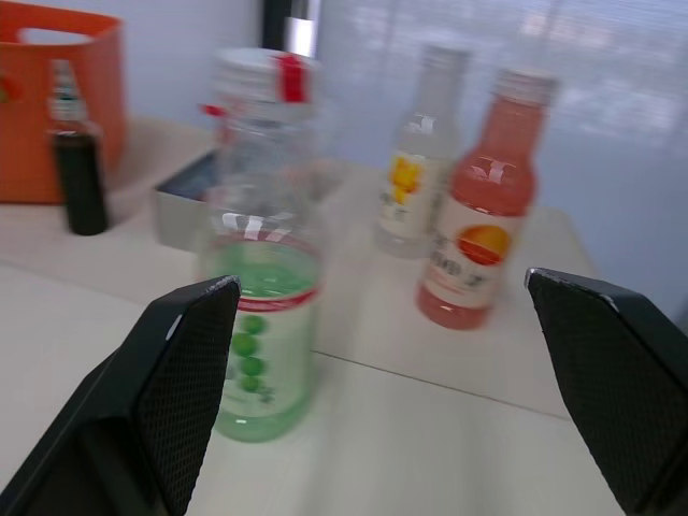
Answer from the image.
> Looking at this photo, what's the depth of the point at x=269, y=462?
About 22.8 cm from the camera.
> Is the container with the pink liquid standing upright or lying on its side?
Standing upright
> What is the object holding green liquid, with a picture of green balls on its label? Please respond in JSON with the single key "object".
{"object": "bottle"}
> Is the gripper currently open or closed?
The gripper is open.
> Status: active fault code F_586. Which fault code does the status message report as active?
The active fault code is F_586.
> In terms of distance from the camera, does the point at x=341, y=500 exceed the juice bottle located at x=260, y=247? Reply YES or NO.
YES
